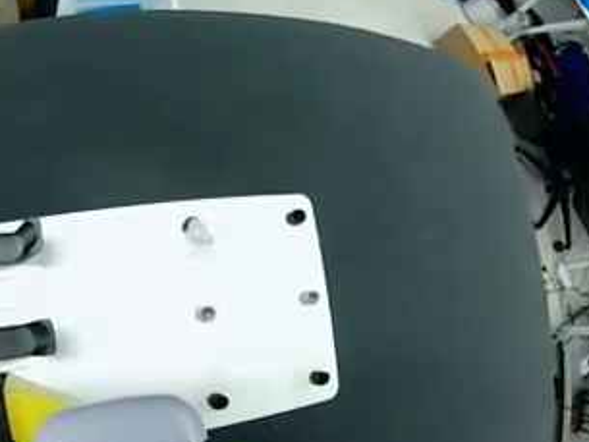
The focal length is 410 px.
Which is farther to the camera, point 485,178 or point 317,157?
point 485,178

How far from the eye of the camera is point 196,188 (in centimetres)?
29.2

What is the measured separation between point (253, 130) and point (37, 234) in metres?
0.189

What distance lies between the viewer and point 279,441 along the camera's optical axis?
0.274 m

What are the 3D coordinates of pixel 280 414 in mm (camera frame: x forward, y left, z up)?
(279, 5, -142)

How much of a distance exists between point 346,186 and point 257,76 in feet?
0.400

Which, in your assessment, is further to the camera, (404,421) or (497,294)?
(497,294)

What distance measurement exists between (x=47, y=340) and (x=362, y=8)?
1.911m

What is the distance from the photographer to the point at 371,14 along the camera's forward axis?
1.720 metres

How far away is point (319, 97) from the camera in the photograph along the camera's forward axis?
37.2cm

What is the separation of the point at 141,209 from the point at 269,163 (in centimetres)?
11.1

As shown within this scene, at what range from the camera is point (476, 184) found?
45.8 cm

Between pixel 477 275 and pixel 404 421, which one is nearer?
pixel 404 421

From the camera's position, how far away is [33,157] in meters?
0.244

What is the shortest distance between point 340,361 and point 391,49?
0.355m

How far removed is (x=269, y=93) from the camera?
0.347 meters

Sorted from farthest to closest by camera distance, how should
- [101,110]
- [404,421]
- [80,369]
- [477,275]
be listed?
[477,275] > [404,421] > [101,110] > [80,369]

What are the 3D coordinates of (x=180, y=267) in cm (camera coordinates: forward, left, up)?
(26.5, 7.6, -3.1)

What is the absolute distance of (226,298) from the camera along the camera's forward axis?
274 mm

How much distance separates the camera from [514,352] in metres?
0.437

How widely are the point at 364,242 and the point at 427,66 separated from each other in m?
0.278

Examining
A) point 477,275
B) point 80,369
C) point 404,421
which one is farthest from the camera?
point 477,275

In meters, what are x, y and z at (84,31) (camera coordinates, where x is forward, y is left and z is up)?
(0.288, 0.161, 0.171)
